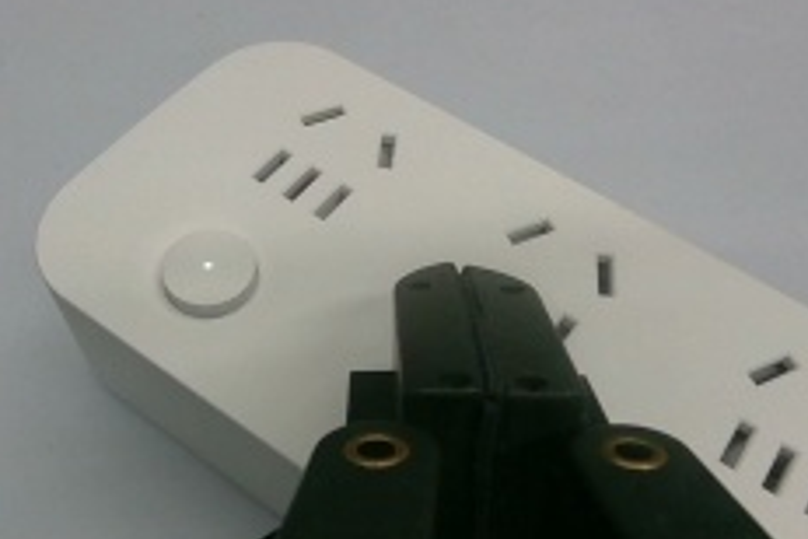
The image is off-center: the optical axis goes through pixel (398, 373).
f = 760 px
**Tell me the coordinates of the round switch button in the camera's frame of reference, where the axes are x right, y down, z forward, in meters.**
[-0.028, -0.015, 0.112]

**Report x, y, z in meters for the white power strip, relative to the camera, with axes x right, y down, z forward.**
[0.035, -0.006, 0.111]

